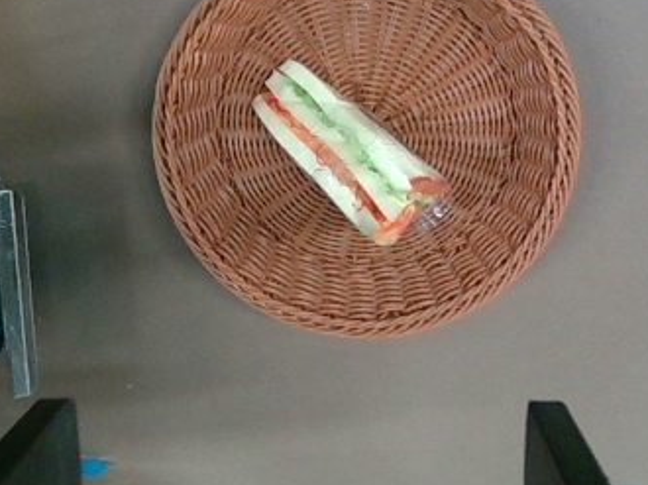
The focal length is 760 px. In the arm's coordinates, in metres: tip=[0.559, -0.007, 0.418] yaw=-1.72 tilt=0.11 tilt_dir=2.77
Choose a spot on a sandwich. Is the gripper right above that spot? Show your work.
Sandwich: at (350, 154)
Spot straight below the gripper: (355, 105)
Error right in the image ~ -0.002 m
Error up in the image ~ -0.026 m
Image right, in the arm's axes = (cos(yaw), sin(yaw)) = (cos(-1.72), sin(-1.72)) = (-0.149, -0.989)
Image up, in the arm's axes = (-sin(yaw), cos(yaw)) = (0.989, -0.149)
Move = error right * image right + error up * image up = -0.002 * (-0.149, -0.989) + (-0.026) * (0.989, -0.149) = (-0.025, 0.006) m
Goal = tip + move = (0.559, -0.007) + (-0.025, 0.006) = (0.534, -0.001) m
Distance to move = sqrt((-0.025)**2 + 0.006**2) = 0.026 m
Lined up (within 0.02 m)? 0.026 >= 0.02, so no
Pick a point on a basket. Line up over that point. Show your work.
Basket: at (517, 218)
Spot straight below the gripper: (355, 105)
Error right in the image ~ 0.115 m
Error up in the image ~ -0.090 m
Image right, in the arm's axes = (cos(yaw), sin(yaw)) = (cos(-1.72), sin(-1.72)) = (-0.149, -0.989)
Image up, in the arm's axes = (-sin(yaw), cos(yaw)) = (0.989, -0.149)
Move = error right * image right + error up * image up = 0.115 * (-0.149, -0.989) + (-0.090) * (0.989, -0.149) = (-0.106, -0.100) m
Goal = tip + move = (0.559, -0.007) + (-0.106, -0.100) = (0.453, -0.107) m
Distance to move = sqrt((-0.106)**2 + (-0.100)**2) = 0.146 m
Lined up already (within 0.02 m)? 0.146 >= 0.02, so no
